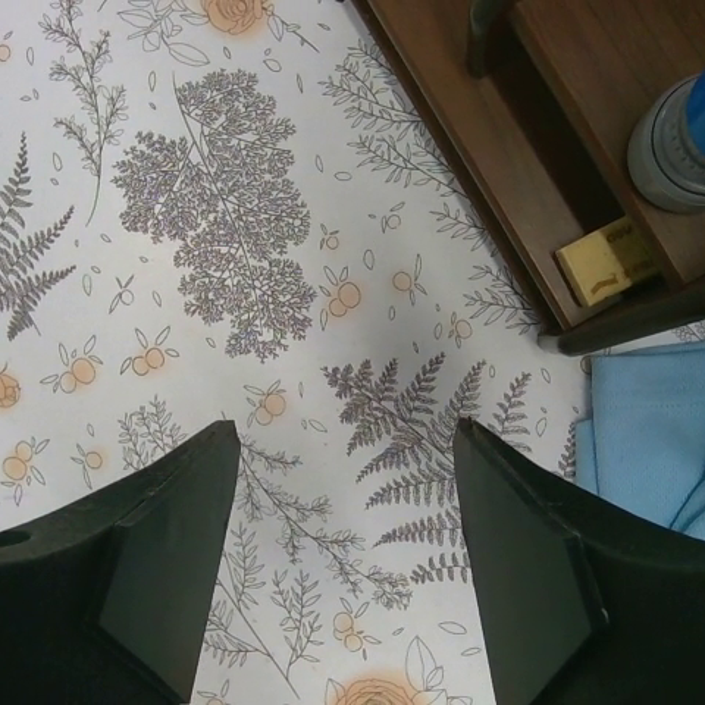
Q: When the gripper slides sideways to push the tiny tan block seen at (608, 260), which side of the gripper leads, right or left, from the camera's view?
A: right
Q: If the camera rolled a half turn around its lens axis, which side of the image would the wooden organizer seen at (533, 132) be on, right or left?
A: left
